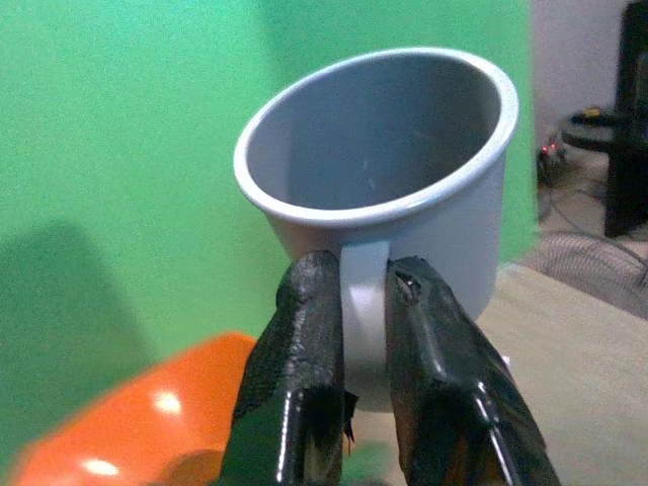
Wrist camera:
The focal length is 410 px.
Input: Which is nearest the camera out of the spot at [625, 361] and the spot at [319, 381]? Reply in plain English.
Output: The spot at [319, 381] is nearer the lens.
Input: Compared with the spot at [70, 159], is the spot at [396, 398] farther from the camera? Answer yes or no.
Output: No.
Input: In this image, which is closer: the spot at [117, 96] or the spot at [390, 205]? Reply in plain English.
Output: The spot at [390, 205] is the nearer one.
Input: i need the depth for the spot at [161, 234]
A rough figure will do. Reply in plain English.
Output: It's roughly 37 centimetres from the lens.
